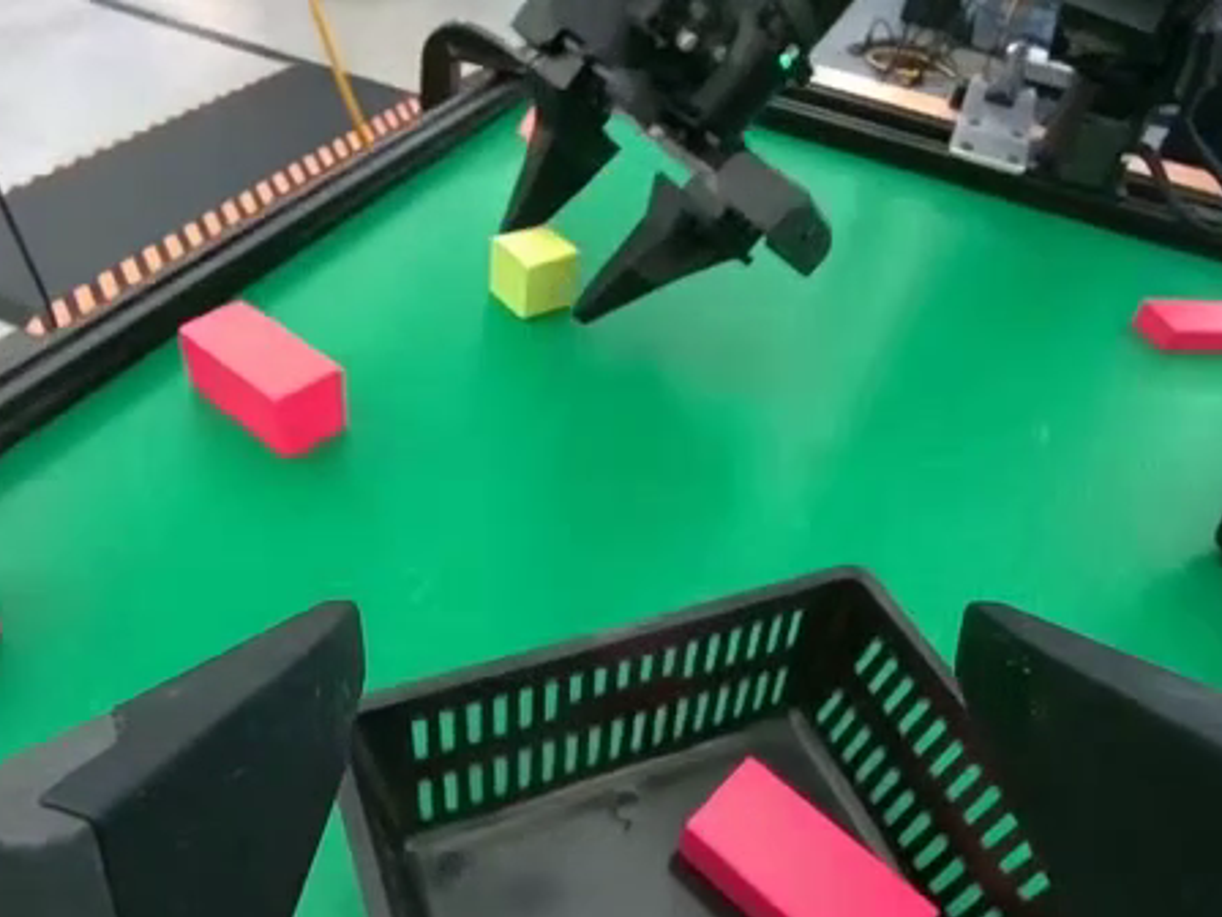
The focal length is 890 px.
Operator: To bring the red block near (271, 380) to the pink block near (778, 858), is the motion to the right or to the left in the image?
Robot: right
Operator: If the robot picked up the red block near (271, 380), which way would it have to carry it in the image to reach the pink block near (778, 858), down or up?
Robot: down
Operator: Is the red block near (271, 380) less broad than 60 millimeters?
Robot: yes
